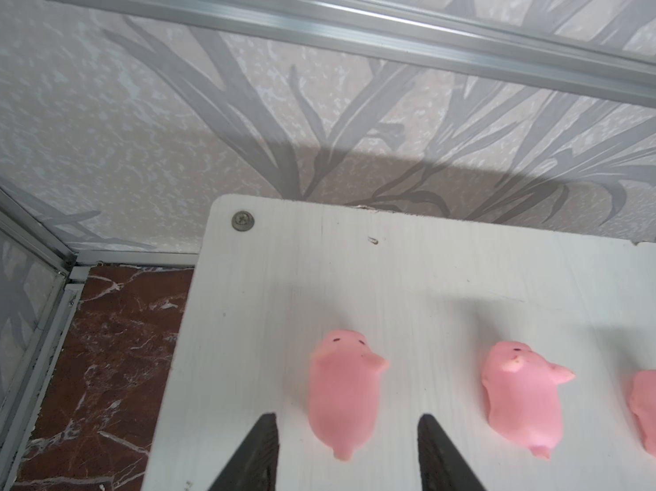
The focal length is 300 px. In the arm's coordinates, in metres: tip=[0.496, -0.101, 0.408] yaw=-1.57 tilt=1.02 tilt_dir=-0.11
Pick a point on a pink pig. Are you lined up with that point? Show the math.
Pink pig: pixel (522, 379)
Going straight down, the gripper lands at: (339, 438)
Gap right in the image ≈ 0.086 m
Gap up in the image ≈ 0.022 m
Image right, in the arm's axes = (cos(yaw), sin(yaw)) = (cos(-1.57), sin(-1.57)) = (0.001, -1.000)
Image up, in the arm's axes = (-sin(yaw), cos(yaw)) = (1.000, 0.001)
Move = gap right × image right + gap up × image up = 0.086 × (0.001, -1.000) + 0.022 × (1.000, 0.001) = (0.022, -0.086) m
New position = tip + move = (0.496, -0.101) + (0.022, -0.086) = (0.518, -0.187) m
Length of the move = √(0.022² + (-0.086)²) = 0.089 m
Lined up (within 0.02 m)? 0.089 ≥ 0.02, so no
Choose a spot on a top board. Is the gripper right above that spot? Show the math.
Top board: pixel (440, 287)
Going straight down, the gripper lands at: (339, 438)
Gap right in the image ≈ 0.064 m
Gap up in the image ≈ 0.076 m
Image right, in the arm's axes = (cos(yaw), sin(yaw)) = (cos(-1.57), sin(-1.57)) = (0.001, -1.000)
Image up, in the arm's axes = (-sin(yaw), cos(yaw)) = (1.000, 0.001)
Move = gap right × image right + gap up × image up = 0.064 × (0.001, -1.000) + 0.076 × (1.000, 0.001) = (0.076, -0.064) m
New position = tip + move = (0.496, -0.101) + (0.076, -0.064) = (0.572, -0.165) m
Length of the move = √(0.076² + (-0.064)²) = 0.099 m
Lined up (within 0.02 m)? 0.099 ≥ 0.02, so no
